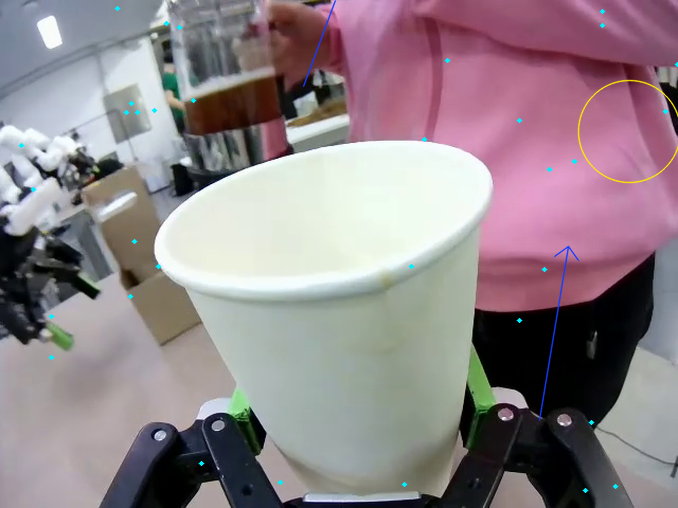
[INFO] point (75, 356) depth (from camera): 49.9 centimetres.
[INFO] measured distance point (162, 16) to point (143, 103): 143.3 centimetres.
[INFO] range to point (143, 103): 513.3 centimetres.
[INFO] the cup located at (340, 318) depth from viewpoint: 6.1 centimetres.
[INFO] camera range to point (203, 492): 27.1 centimetres.
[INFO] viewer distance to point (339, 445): 8.5 centimetres.
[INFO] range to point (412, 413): 8.1 centimetres.
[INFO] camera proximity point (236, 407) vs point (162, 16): Point (236, 407).
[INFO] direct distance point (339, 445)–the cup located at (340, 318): 4.3 centimetres.
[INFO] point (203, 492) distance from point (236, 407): 23.8 centimetres.
